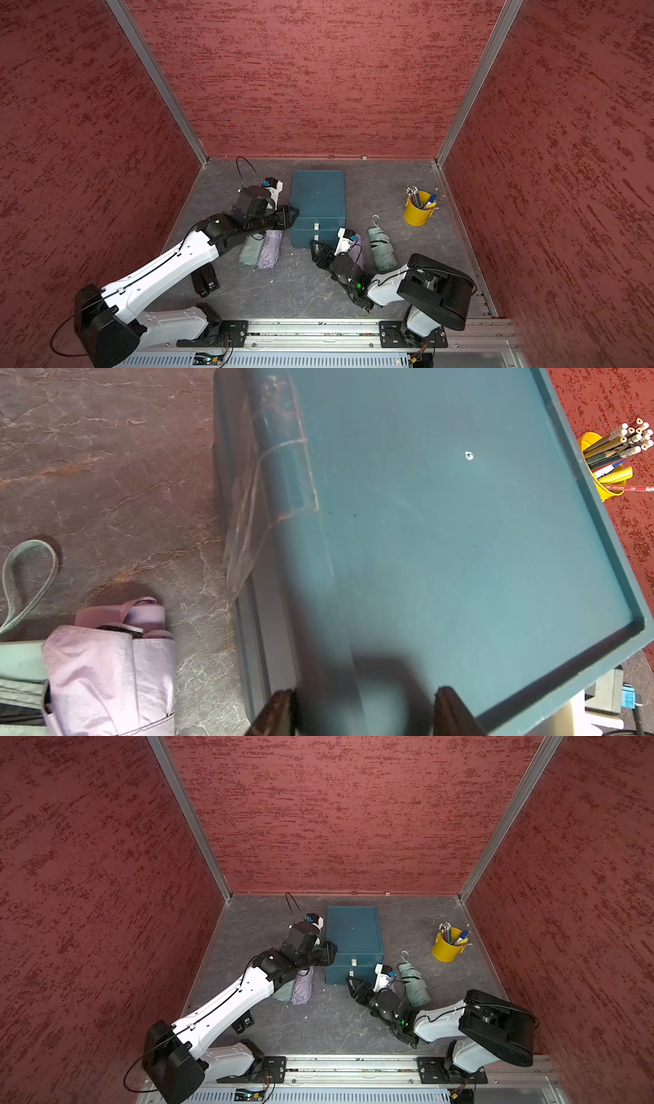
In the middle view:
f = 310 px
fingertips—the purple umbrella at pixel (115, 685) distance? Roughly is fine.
18 cm from the fingertips.

